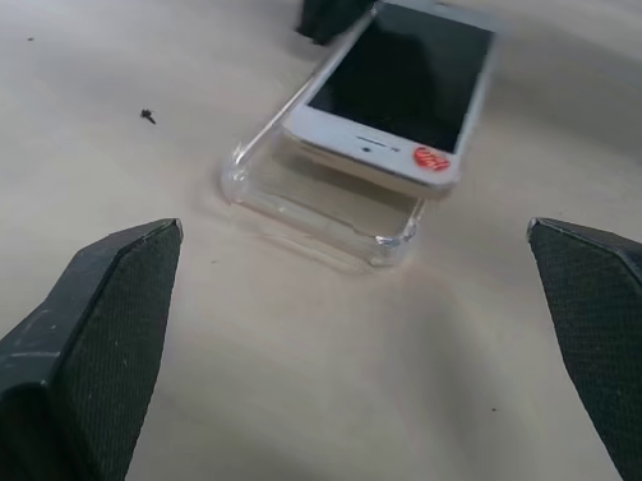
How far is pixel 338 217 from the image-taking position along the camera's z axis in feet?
0.486

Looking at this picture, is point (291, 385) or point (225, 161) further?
point (225, 161)

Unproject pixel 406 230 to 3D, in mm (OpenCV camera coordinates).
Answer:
(25, -3, 148)

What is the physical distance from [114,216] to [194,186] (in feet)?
0.080

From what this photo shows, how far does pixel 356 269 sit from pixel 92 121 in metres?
0.101

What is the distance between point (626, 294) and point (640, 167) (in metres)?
0.132

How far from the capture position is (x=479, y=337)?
0.413 ft

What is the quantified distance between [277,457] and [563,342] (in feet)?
0.192

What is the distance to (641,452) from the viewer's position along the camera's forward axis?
70 mm

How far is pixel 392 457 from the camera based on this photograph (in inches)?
4.10

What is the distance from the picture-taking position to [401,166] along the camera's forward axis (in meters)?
0.148

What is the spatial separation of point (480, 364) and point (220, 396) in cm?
6.1

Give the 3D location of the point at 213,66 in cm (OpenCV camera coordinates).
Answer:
(-4.2, -6.8, 19.3)

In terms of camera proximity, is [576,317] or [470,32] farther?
[470,32]

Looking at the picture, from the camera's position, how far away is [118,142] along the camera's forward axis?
0.158m

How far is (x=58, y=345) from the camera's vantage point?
0.059 m

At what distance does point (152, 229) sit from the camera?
9.0 centimetres

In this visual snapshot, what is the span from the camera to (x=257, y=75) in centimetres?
19.2

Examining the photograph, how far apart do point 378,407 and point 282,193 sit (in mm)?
70

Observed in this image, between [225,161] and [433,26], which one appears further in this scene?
[433,26]

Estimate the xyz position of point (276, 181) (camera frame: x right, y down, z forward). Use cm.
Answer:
(-1.4, -1.8, 15.5)

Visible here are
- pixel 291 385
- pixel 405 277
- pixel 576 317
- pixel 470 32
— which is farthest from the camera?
pixel 470 32

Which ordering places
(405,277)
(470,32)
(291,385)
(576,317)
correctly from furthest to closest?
(470,32) → (405,277) → (291,385) → (576,317)
